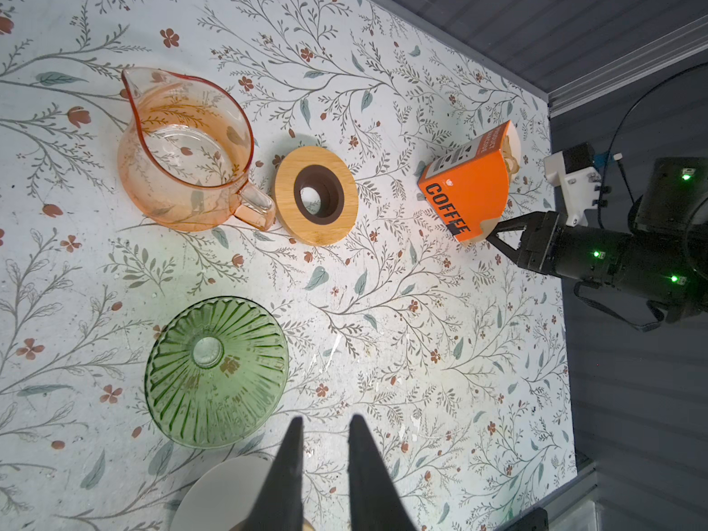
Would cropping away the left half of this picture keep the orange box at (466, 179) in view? yes
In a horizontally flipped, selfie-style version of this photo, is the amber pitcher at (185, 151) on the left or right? right
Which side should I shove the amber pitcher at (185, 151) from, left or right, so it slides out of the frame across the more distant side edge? left
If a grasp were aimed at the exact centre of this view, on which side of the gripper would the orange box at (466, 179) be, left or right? right
